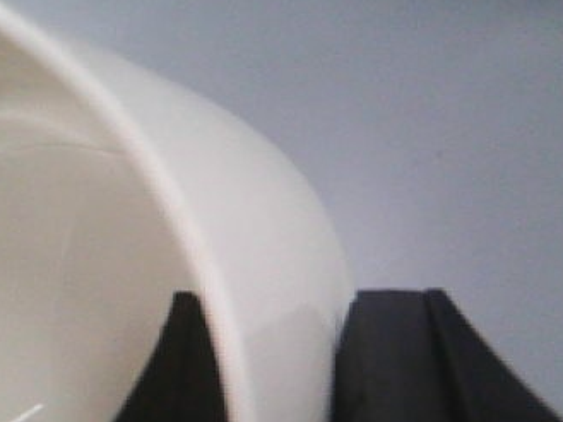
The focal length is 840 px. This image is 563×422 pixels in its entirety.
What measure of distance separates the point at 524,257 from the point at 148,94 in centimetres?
138.3

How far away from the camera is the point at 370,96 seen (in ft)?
5.874

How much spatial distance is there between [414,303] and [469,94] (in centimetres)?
171.7

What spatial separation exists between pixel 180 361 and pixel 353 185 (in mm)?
1504

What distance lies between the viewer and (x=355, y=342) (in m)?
0.110

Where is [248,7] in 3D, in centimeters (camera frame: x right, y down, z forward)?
(-8.3, -51.4, 210.2)

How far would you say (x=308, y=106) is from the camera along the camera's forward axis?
1782mm

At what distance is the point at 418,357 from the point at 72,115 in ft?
0.295

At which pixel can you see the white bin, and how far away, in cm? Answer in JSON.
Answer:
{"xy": [17, 255], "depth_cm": 17.8}

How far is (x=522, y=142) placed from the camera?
1643mm

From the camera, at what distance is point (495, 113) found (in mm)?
1715

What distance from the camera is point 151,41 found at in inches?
79.39

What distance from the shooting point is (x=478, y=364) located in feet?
0.321

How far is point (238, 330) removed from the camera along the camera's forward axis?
9.3cm

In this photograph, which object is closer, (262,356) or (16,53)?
(262,356)

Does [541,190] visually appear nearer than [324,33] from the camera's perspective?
Yes

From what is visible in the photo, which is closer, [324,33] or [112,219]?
[112,219]

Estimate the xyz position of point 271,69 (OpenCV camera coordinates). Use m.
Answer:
(-0.024, -0.321, 1.893)
